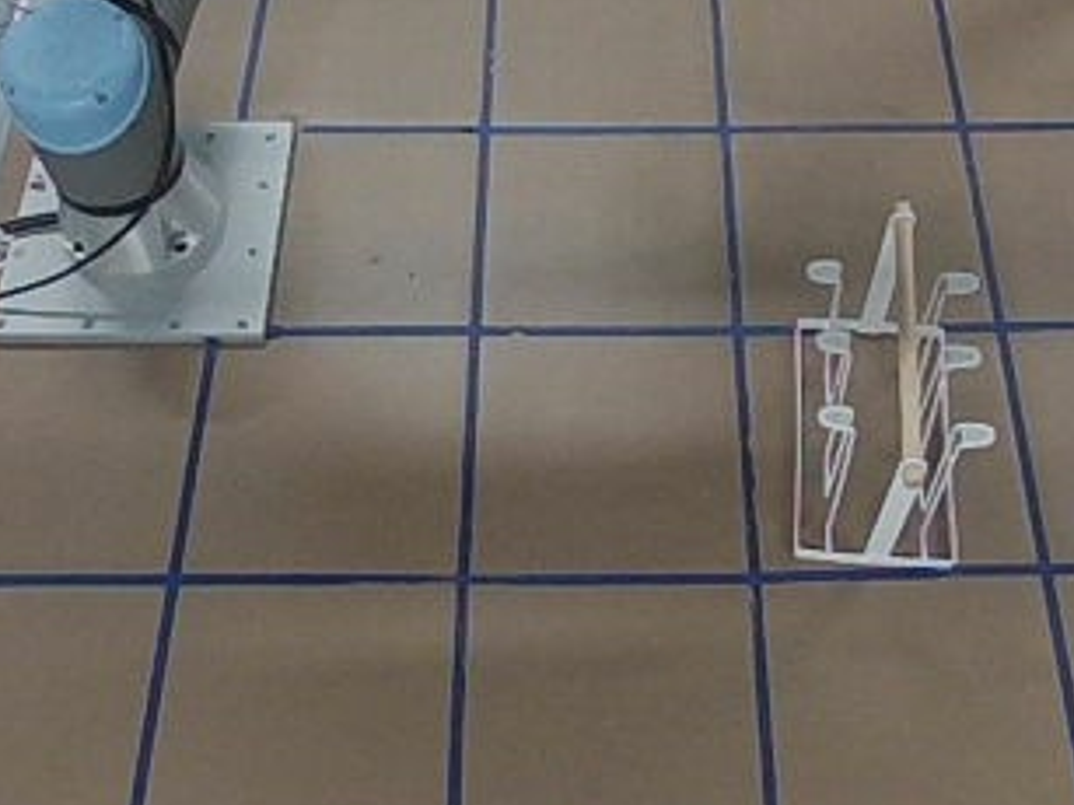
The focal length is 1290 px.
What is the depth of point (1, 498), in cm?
109.7
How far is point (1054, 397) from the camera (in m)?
1.140
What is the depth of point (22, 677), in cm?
102.4
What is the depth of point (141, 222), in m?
1.142
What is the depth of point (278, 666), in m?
1.028
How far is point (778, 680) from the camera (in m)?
1.017
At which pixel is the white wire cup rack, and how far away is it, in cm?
(872, 432), 111.9 cm
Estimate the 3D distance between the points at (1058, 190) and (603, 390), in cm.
49.3
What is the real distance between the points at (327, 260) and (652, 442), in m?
0.361
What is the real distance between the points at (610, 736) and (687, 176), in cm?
55.4
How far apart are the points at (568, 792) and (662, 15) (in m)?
0.814
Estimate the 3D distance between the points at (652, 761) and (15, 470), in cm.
59.9
